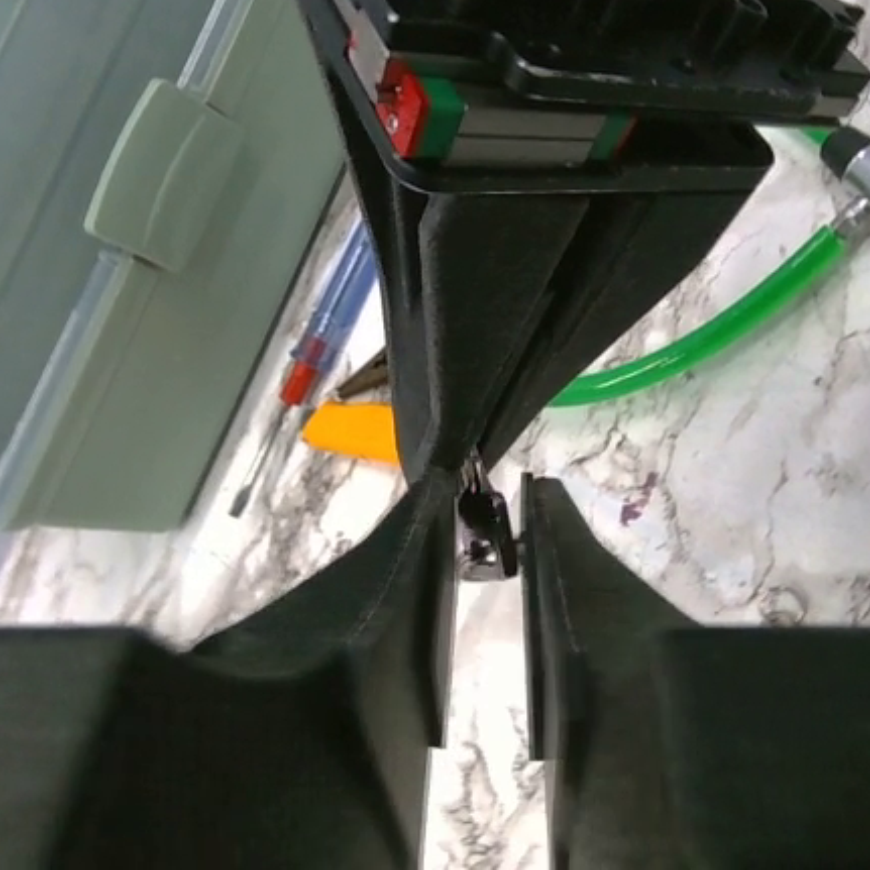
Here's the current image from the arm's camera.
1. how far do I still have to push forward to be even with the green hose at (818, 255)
151 mm
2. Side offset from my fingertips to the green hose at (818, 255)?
117 mm right
